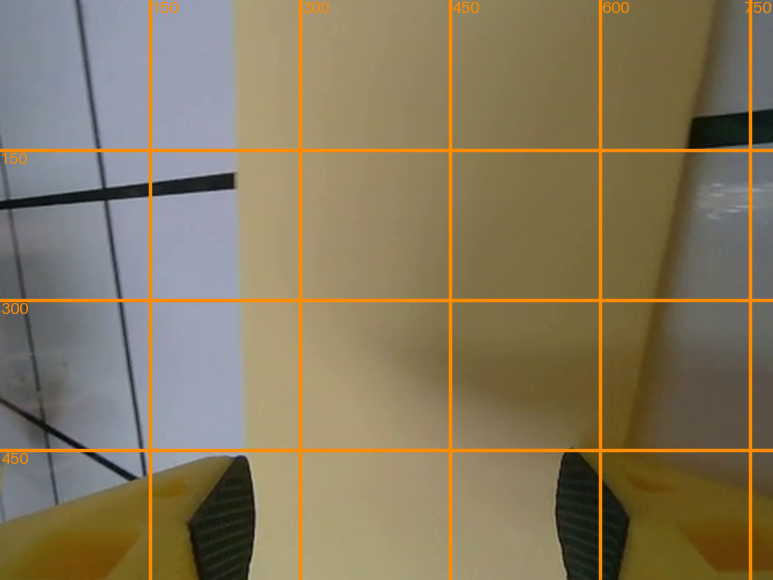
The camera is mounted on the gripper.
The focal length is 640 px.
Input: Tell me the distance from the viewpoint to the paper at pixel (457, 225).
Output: approximately 107 mm
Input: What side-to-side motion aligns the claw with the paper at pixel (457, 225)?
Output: right by 9 mm
